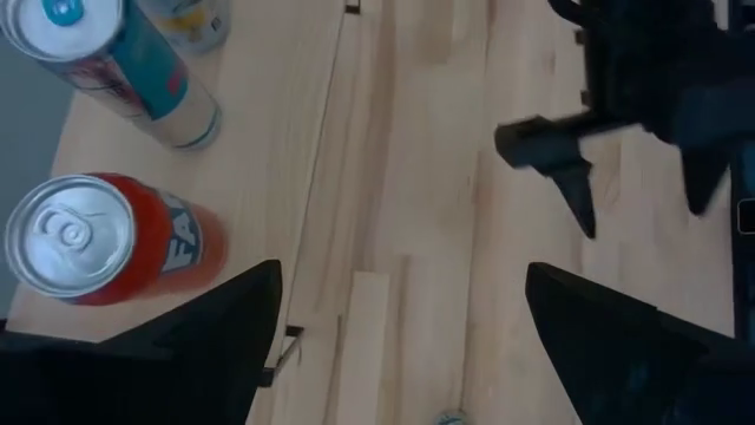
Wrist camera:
From the camera's view, to which side is the gripper displaced from the white can located at (192, 21), right or left? Answer: Right
Suppose a cable pulls the red can located at (109, 237) and the white can located at (192, 21) toward the lens at the same speed. Does the red can located at (109, 237) arrive first? Answer: Yes
Were both items moved onto the same ray from the camera without changing their distances, which would be the occluded one, the white can located at (192, 21) or the red can located at (109, 237)? Answer: The white can
Where should a robot be, left or right of the red can located at (109, 237), to pull it away from the side edge of the picture it's nearest? Answer: Right
